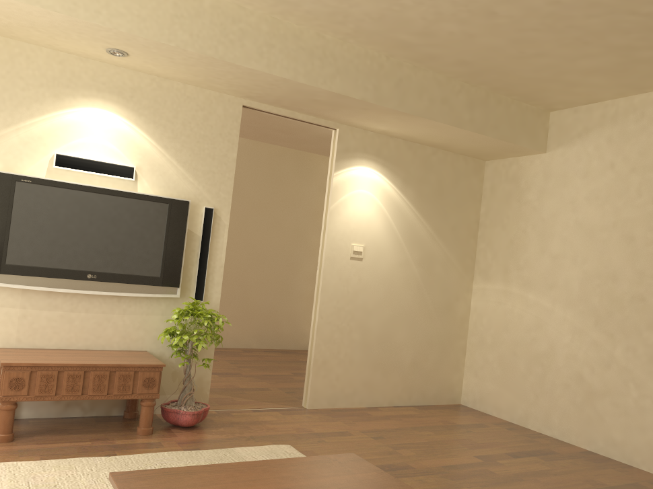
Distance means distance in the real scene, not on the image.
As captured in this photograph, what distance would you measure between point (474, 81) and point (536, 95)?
639 mm

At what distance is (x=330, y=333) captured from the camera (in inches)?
215

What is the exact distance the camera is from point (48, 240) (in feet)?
13.6

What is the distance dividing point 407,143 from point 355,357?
6.98 ft

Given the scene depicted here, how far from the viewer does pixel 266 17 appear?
165 inches

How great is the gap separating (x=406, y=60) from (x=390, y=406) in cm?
323

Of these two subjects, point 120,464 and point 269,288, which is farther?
point 269,288

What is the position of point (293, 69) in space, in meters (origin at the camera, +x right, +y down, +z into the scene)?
(-0.24, -1.26, 4.31)

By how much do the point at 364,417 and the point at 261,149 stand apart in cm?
458

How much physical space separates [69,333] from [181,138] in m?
1.69

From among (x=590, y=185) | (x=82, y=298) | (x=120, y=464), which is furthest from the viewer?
(x=590, y=185)

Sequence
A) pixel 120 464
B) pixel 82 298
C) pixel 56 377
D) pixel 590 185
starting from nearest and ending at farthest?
pixel 120 464
pixel 56 377
pixel 82 298
pixel 590 185

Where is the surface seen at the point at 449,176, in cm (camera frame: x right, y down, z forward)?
(126, -70, 613)

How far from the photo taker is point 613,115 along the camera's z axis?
5.14 metres

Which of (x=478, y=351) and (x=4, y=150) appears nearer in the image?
(x=4, y=150)

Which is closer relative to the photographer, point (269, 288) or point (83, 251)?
point (83, 251)

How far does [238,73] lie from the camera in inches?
169

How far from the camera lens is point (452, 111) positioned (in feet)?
16.7

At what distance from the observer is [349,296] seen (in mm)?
5544

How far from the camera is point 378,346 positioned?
5727 millimetres

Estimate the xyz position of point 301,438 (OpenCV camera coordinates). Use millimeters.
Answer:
(-187, 1443, 4419)

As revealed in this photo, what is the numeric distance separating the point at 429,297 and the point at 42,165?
371 cm

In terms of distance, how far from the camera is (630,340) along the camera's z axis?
15.7 feet
